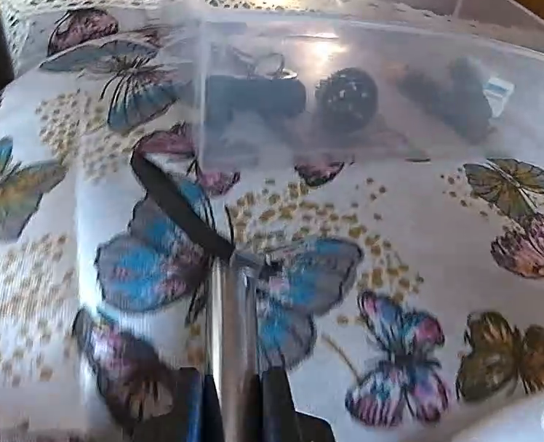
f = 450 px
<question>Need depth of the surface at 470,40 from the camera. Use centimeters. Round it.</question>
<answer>I'd estimate 17cm.</answer>
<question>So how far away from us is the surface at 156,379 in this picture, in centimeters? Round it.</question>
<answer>Somewhere near 12cm.</answer>
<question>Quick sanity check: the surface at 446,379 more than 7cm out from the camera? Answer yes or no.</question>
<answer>Yes</answer>
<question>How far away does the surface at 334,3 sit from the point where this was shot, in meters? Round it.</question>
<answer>Maybe 0.35m.</answer>
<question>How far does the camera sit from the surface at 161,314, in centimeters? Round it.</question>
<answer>Estimated at 14cm.</answer>
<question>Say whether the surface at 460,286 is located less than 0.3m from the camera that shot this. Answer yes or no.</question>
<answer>Yes</answer>
